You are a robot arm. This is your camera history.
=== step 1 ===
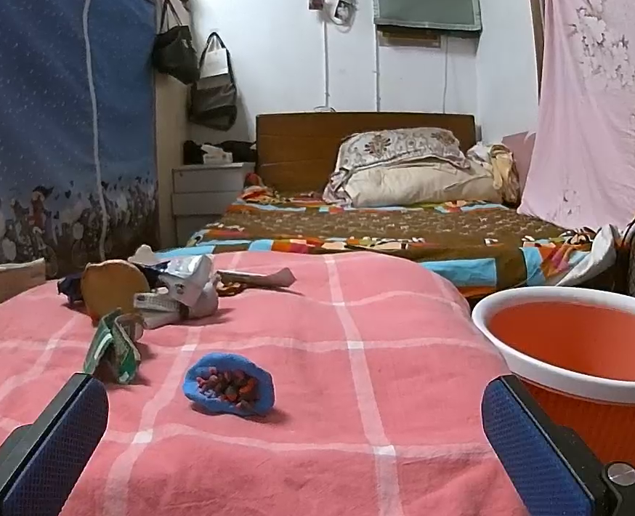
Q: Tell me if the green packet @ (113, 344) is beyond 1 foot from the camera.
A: No
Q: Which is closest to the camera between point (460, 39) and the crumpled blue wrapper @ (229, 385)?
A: The crumpled blue wrapper @ (229, 385)
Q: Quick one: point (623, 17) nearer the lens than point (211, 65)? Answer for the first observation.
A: Yes
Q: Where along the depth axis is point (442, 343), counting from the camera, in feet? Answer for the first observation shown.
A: 0.9 feet
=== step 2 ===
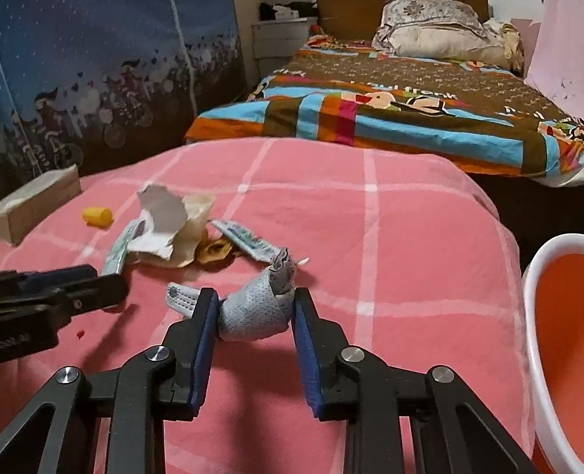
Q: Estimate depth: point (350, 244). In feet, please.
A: 0.6 feet
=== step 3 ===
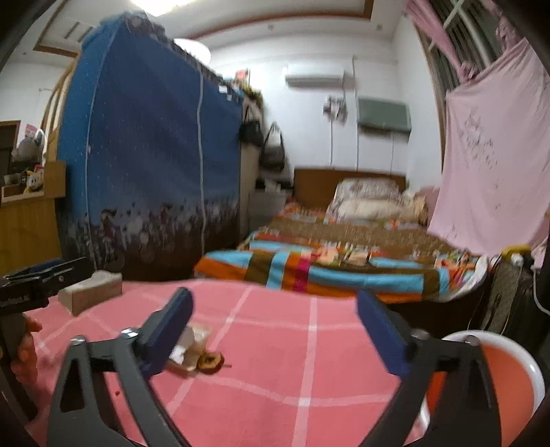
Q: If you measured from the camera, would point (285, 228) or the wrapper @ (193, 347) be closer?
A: The wrapper @ (193, 347)
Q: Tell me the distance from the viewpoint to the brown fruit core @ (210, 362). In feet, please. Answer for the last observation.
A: 0.5 feet
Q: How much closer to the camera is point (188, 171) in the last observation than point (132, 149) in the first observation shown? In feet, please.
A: 1.8 feet
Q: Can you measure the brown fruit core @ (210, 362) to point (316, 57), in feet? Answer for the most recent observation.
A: 10.6 feet
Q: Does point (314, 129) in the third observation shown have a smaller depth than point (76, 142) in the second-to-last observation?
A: No
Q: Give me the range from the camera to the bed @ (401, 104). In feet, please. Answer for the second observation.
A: 2.1 feet
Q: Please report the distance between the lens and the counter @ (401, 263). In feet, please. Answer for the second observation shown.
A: 0.6 feet
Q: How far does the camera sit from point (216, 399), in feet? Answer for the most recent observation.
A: 0.4 feet
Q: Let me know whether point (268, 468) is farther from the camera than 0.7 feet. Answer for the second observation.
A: No
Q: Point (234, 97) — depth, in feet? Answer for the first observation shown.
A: 8.7 feet
